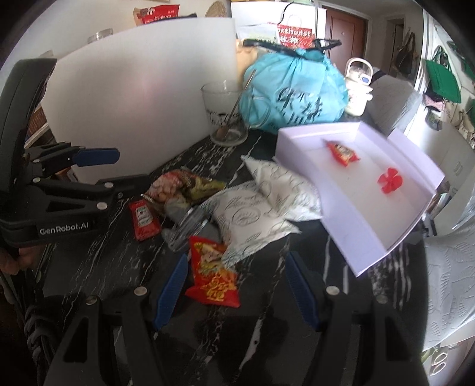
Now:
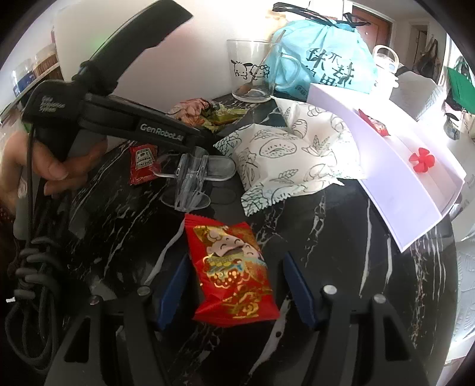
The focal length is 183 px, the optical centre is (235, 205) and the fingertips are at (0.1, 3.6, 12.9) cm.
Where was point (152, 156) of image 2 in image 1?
[150, 214]
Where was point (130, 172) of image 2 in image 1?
[134, 229]
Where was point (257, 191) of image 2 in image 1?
[231, 252]
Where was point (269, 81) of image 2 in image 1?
[244, 121]
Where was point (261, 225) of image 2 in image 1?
[238, 269]
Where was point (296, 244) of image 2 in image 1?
[265, 280]
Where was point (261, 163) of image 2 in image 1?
[233, 230]
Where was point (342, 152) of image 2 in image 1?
[300, 206]
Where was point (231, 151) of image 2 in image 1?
[212, 210]
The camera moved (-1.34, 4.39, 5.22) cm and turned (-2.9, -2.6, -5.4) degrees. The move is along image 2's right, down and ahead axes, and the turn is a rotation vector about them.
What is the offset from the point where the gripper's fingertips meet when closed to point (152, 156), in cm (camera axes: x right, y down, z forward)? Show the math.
In image 1: (150, 214)
Lens distortion: too large to triangulate
Depth: about 18.3 cm
Right of the camera: about -9.2 cm
Down from the camera: about -5.5 cm
Offset = (right, down, depth) - fingertips = (-9.2, -5.5, 18.3) - (0.1, 3.6, 12.9) = (-9.3, -9.1, 5.4) cm
Between the fingers? no
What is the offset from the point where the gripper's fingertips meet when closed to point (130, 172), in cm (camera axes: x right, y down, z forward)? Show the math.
In image 1: (134, 229)
Lens distortion: too large to triangulate
Depth: about 18.0 cm
Right of the camera: about -11.9 cm
Down from the camera: about -3.8 cm
Offset = (right, down, depth) - fingertips = (-11.9, -3.8, 18.0) - (0.1, 3.6, 12.9) = (-12.0, -7.4, 5.1) cm
Between the fingers? no
